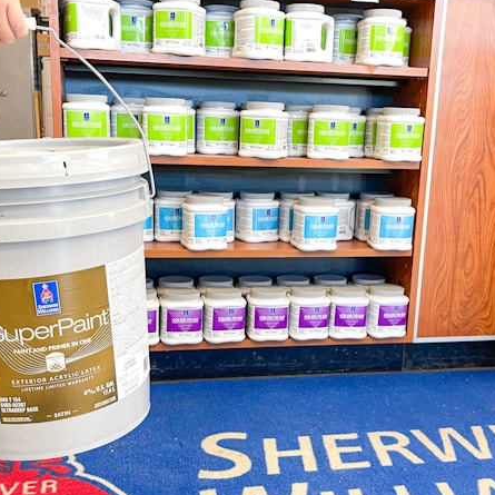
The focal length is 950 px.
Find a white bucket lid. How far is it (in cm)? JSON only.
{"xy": [17, 165], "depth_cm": 107.3}
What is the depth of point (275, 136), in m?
1.85
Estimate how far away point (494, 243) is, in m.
2.02
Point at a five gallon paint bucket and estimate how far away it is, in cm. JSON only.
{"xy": [33, 288], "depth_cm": 109.8}
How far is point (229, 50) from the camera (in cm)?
184.7
